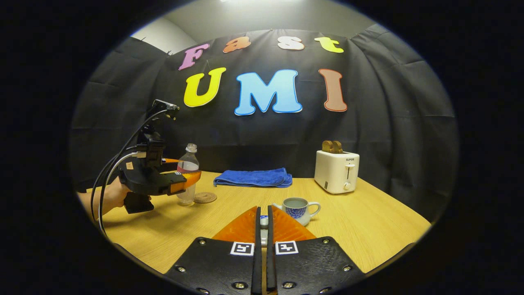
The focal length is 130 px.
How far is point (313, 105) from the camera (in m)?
0.611
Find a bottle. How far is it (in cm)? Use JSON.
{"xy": [188, 164], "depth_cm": 29.6}
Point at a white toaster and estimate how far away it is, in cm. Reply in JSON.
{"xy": [335, 165], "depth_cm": 40.0}
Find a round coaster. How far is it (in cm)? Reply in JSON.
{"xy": [204, 198], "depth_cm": 38.9}
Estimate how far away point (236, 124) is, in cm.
67.5
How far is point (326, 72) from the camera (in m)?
0.584
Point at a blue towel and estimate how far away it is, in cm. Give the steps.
Pixel: (275, 177)
Edges: (215, 177), (292, 177)
Span in pixels = 292 − 215 = 77 px
Physical span ≈ 35.2 cm
Distance from the camera = focal length × physical span ÷ span in pixels = 130 × 35.2 ÷ 77 = 59.4 cm
